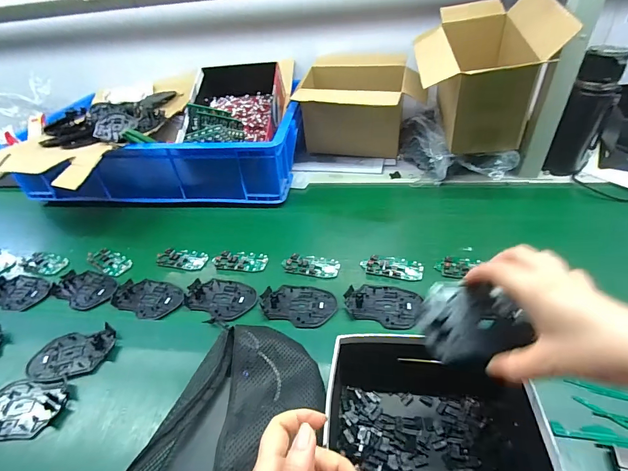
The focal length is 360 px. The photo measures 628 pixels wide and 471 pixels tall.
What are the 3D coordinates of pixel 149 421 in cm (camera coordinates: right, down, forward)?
(-19.8, 22.3, 42.2)

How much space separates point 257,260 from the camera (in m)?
0.629

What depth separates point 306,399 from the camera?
0.403 m

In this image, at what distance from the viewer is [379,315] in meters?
0.517

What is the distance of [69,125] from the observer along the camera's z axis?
2.455 feet

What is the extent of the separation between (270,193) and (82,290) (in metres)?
0.382

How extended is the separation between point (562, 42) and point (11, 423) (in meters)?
0.932

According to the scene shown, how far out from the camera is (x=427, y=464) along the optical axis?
1.213 feet

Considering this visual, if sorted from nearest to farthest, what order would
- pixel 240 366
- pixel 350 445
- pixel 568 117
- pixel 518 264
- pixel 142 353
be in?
1. pixel 518 264
2. pixel 350 445
3. pixel 240 366
4. pixel 142 353
5. pixel 568 117

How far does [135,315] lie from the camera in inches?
21.71

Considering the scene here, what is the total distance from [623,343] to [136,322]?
567 mm

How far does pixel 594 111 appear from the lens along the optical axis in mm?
679

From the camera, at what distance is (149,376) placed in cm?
46.5

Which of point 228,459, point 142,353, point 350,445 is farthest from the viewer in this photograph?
point 142,353

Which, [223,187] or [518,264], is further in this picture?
[223,187]

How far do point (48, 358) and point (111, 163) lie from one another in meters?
0.402

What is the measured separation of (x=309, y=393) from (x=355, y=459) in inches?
3.17

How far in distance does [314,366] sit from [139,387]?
231 millimetres

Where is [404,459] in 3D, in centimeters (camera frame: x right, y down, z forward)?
(9.4, 23.5, 37.3)

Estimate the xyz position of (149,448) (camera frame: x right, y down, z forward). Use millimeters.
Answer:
(-164, 212, 351)

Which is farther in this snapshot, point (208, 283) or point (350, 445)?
point (208, 283)

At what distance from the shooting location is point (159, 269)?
625 millimetres

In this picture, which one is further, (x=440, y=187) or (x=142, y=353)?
(x=440, y=187)
